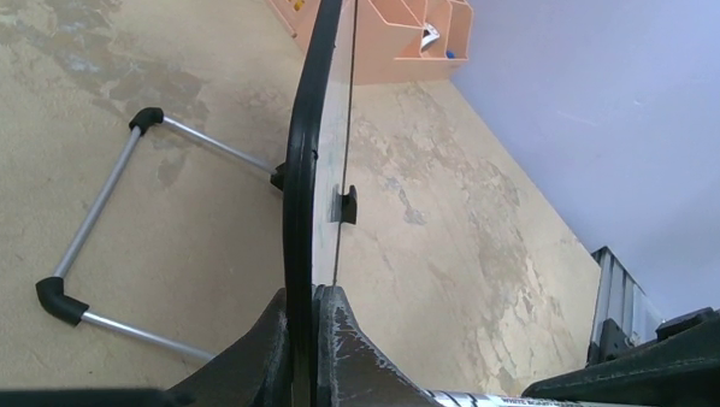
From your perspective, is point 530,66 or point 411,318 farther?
point 530,66

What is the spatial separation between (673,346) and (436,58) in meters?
0.565

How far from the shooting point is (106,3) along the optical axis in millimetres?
371

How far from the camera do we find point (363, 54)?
506 mm

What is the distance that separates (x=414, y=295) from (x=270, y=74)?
0.232 metres

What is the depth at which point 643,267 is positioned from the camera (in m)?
0.802

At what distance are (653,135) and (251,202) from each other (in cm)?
62.1

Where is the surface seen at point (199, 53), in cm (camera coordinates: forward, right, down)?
(41.2, -12.9, -12.0)

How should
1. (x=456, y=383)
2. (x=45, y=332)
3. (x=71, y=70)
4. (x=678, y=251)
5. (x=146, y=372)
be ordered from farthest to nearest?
1. (x=678, y=251)
2. (x=456, y=383)
3. (x=71, y=70)
4. (x=146, y=372)
5. (x=45, y=332)

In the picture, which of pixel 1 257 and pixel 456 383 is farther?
pixel 456 383

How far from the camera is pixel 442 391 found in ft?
1.248

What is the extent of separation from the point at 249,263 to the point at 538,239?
0.467 meters

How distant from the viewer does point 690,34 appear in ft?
2.214

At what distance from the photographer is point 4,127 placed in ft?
0.862

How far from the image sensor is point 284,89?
46.6 centimetres

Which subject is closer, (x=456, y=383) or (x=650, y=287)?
(x=456, y=383)

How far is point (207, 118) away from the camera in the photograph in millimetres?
375

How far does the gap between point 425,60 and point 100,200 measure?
0.468m

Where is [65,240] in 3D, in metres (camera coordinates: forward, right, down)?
(0.252, -0.148, 0.018)

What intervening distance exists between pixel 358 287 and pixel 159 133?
176 mm

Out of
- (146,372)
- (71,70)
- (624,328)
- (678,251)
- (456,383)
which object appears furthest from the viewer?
(678,251)

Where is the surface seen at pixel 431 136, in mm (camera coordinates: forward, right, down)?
(630, 86, -80)

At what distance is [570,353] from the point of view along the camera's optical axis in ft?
1.832
